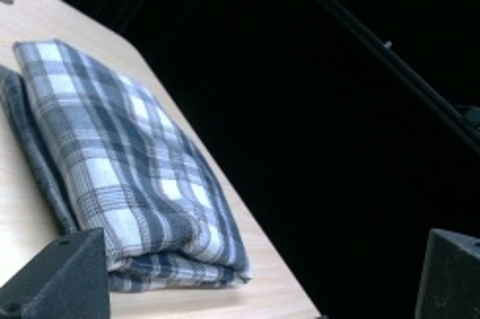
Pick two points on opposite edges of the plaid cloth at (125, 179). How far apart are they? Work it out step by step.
Physical size ≈ 21.6 cm
Edges: (44, 41), (189, 287)
Size in the image = √((189 - 44)² + (287 - 41)²) = 286 px
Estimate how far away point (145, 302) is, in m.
0.275
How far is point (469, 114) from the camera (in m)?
1.067
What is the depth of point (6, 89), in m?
0.299
